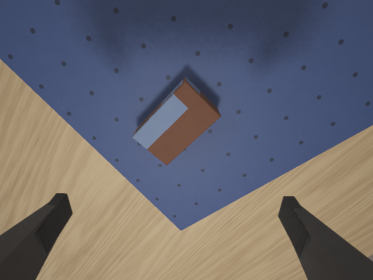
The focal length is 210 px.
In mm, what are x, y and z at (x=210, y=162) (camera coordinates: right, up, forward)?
(25, -23, 220)

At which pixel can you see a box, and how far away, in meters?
(177,121), 0.177 meters

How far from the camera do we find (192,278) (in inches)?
11.84

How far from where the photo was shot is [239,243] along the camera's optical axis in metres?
0.27

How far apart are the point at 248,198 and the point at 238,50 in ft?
0.52

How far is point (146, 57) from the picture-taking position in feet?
0.58

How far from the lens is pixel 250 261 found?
284 millimetres

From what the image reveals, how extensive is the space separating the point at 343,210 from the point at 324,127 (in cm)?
11.3

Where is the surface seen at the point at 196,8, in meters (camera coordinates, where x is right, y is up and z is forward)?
(0.008, 0.102, 0.163)

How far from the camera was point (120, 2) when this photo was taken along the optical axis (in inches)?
6.37

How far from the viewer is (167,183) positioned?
23.2cm

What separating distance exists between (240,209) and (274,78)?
0.15 metres

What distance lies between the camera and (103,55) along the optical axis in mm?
177

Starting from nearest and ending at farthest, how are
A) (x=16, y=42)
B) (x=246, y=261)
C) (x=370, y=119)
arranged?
(x=16, y=42) < (x=370, y=119) < (x=246, y=261)

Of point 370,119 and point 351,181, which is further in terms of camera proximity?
point 351,181

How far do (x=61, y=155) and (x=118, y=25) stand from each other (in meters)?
0.14

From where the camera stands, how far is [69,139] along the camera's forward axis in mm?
212
